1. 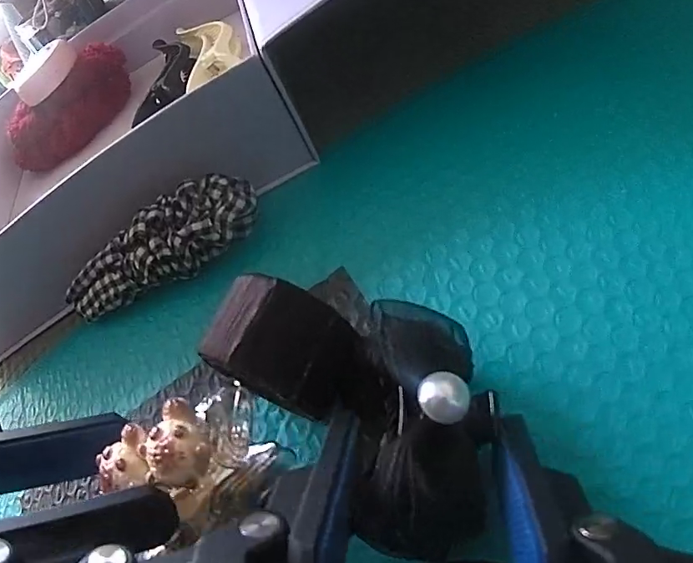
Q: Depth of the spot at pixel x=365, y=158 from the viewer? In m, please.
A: 0.203
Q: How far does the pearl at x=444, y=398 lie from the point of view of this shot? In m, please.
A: 0.102
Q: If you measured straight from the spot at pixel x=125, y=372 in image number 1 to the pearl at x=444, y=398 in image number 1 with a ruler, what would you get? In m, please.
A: 0.142
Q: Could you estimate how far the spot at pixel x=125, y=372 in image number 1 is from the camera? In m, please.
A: 0.191
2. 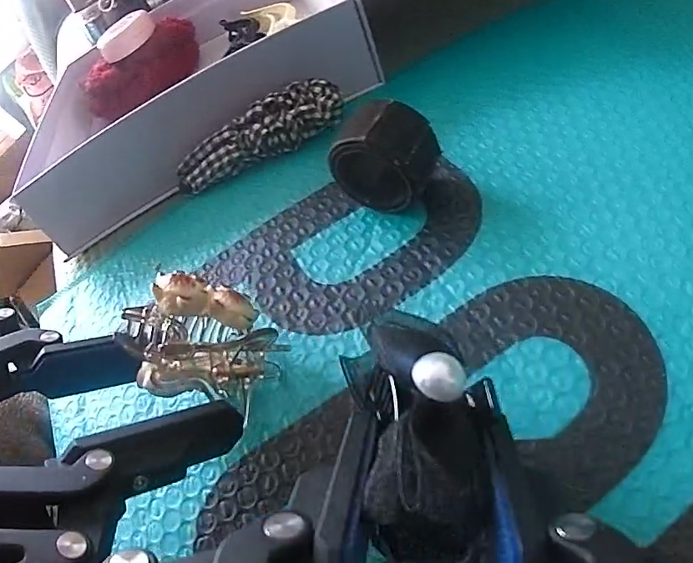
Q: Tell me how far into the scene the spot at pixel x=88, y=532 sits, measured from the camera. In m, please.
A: 0.096
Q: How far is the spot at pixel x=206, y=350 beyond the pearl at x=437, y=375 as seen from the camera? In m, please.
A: 0.056
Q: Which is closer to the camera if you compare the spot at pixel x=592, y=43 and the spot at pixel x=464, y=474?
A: spot at pixel x=464, y=474
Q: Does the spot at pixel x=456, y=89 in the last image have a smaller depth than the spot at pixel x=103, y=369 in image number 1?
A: No
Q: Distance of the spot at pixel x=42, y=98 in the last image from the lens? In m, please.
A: 1.193
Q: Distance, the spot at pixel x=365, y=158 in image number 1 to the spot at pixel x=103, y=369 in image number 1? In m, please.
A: 0.139
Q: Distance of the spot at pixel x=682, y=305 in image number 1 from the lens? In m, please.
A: 0.125
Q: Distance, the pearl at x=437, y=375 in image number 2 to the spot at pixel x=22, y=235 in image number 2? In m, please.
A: 0.808
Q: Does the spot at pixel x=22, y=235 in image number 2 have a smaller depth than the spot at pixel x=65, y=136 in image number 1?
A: No
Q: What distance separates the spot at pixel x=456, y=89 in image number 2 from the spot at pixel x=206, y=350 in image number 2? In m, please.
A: 0.188
